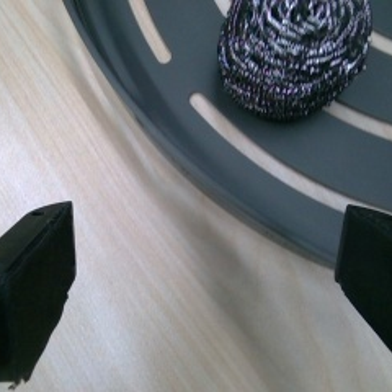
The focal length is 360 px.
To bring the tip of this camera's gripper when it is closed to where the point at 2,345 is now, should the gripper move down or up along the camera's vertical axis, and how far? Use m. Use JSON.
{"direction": "down", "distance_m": 0.019}

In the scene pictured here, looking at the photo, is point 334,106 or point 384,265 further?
point 334,106

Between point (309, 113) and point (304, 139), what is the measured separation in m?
0.015

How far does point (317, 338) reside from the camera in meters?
0.164

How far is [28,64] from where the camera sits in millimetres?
177

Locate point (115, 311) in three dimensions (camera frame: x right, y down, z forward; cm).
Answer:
(-3.8, 5.4, 16.5)

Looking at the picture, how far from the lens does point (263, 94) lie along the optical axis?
0.486ft

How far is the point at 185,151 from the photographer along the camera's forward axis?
0.170 m

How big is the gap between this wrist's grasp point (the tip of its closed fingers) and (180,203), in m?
0.058

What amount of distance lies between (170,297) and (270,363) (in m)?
0.054

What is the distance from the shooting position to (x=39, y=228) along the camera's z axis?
0.261 feet

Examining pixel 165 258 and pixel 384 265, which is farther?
pixel 165 258

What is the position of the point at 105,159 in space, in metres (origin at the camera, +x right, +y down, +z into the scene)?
(-0.045, -0.018, 0.172)

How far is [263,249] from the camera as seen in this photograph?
168 millimetres

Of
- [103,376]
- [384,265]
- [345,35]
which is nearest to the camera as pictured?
[384,265]

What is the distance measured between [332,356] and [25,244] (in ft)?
0.483

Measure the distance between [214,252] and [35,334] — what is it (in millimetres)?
105

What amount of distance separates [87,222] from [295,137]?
0.108m

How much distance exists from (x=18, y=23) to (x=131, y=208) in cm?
11.5

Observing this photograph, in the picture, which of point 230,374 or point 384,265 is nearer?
point 384,265

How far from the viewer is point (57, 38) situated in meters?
0.179

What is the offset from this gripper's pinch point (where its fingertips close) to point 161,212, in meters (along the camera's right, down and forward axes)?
(-0.018, 0.000, 0.057)

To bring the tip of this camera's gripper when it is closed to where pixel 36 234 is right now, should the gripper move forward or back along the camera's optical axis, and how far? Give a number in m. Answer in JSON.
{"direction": "back", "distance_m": 0.037}

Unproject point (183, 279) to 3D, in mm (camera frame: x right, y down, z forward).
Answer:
(-6, 40, 167)

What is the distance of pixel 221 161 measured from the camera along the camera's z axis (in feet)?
0.560

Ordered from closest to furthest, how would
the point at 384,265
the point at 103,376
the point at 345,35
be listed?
the point at 384,265, the point at 345,35, the point at 103,376

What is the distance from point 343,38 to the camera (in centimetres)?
13.9
